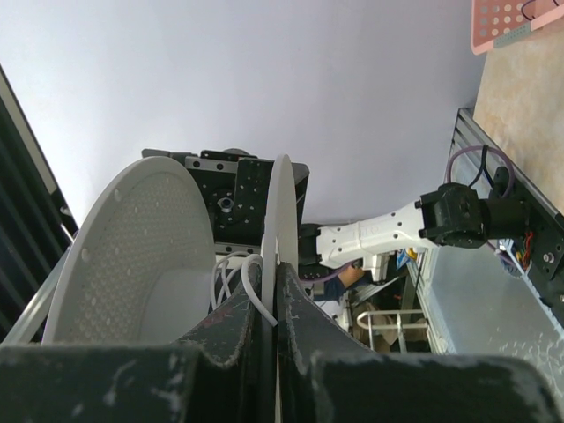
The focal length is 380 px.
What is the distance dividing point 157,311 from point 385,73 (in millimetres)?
702

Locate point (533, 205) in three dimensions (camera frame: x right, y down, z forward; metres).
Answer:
(0.356, -0.008, 0.533)

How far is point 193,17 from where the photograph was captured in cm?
69.3

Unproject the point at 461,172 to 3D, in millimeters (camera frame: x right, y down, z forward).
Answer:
(374, -82, 790)

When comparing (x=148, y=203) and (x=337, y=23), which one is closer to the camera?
(x=148, y=203)

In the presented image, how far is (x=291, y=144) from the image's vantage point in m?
0.843

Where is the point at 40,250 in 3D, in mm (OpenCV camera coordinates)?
(-1480, 241, 2321)

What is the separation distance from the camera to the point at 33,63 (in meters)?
0.747

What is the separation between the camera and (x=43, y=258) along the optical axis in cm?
233.7

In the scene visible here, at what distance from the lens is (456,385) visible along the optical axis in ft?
0.103

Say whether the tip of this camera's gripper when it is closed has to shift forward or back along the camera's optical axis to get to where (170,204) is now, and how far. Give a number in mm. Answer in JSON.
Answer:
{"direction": "forward", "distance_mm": 51}

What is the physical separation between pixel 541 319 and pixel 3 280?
7.966ft

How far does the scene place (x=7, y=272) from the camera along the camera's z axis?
2082 mm

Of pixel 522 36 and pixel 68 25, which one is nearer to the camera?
pixel 522 36

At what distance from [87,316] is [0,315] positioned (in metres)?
2.444

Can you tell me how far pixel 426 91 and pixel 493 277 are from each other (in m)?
0.381

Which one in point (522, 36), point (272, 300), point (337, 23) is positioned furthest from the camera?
point (337, 23)

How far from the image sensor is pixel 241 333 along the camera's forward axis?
0.079 m

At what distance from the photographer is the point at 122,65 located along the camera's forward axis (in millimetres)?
747

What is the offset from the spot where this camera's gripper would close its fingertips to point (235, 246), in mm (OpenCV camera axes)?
(-40, 11, 211)

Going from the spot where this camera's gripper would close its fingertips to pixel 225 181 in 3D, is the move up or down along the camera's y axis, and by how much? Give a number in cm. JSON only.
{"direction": "up", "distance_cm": 4.9}

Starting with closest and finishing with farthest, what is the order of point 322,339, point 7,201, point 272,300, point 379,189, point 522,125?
point 322,339, point 272,300, point 522,125, point 379,189, point 7,201

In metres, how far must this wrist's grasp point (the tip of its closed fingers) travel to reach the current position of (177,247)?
0.076

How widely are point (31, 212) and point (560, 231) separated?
258.1 centimetres

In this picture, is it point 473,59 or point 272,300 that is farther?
point 473,59

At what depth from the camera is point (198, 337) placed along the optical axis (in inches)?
3.02

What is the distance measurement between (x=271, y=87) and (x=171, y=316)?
65.9cm
